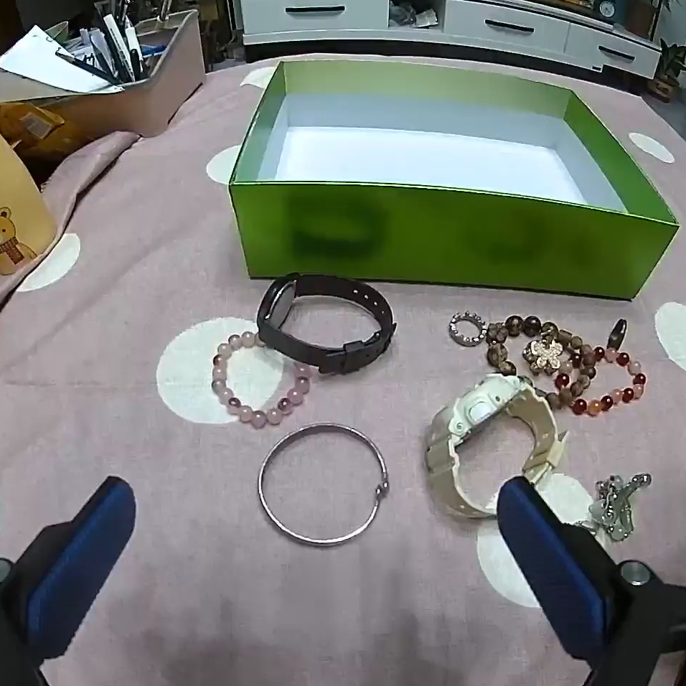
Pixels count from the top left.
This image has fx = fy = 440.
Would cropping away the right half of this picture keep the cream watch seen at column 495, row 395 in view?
no

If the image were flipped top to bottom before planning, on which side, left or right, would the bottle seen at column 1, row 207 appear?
left

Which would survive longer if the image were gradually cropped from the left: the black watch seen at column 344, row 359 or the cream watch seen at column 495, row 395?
the cream watch

